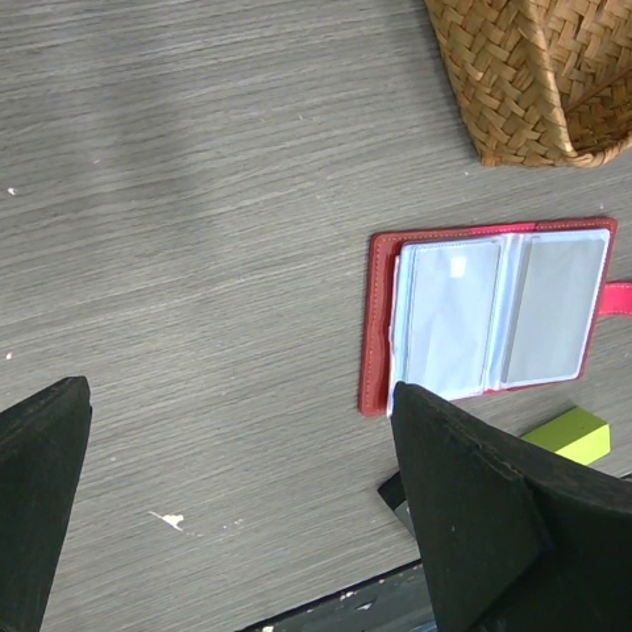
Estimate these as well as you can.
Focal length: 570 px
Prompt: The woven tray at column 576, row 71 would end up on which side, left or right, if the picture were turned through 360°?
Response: Right.

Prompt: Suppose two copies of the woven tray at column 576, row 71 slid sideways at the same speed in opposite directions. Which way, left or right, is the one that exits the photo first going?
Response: Right.

